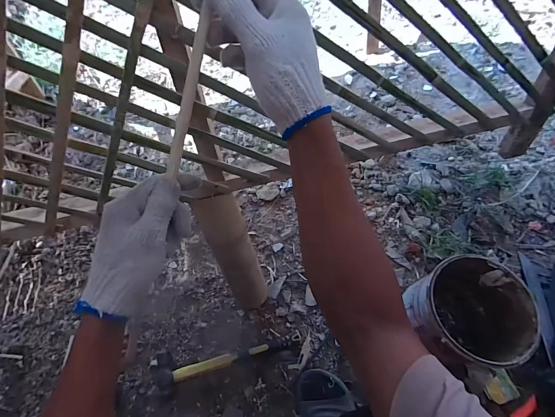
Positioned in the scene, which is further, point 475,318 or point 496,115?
point 475,318

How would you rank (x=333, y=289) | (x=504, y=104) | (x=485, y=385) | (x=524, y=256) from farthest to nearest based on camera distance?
(x=524, y=256) → (x=485, y=385) → (x=504, y=104) → (x=333, y=289)

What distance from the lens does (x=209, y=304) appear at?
73.6 centimetres

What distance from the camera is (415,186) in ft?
2.661

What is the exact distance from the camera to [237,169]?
49.4cm

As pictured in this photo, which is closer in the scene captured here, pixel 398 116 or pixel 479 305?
pixel 479 305

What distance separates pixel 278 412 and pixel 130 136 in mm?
601

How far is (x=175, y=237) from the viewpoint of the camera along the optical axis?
33.6 cm

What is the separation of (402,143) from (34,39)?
1.712 ft

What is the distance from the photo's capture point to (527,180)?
0.814m

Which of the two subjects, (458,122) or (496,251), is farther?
(496,251)

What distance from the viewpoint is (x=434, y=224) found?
77.7 centimetres

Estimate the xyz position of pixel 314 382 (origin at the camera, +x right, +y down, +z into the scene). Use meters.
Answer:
(0.076, 0.361, 0.634)

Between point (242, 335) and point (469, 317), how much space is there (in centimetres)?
50.5

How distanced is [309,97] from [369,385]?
273 millimetres

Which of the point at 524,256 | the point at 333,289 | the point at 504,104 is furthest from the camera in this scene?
the point at 524,256

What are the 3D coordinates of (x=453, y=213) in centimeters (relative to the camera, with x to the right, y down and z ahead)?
(46.3, 1.4, 80.2)

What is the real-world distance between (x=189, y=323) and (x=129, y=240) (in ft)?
1.612

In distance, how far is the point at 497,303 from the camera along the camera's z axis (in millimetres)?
643

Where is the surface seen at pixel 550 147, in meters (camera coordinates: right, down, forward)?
(0.795, -0.177, 0.886)

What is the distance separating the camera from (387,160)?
2.917 feet

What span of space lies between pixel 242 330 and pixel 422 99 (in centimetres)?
87.4

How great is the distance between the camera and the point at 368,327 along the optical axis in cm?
30.2
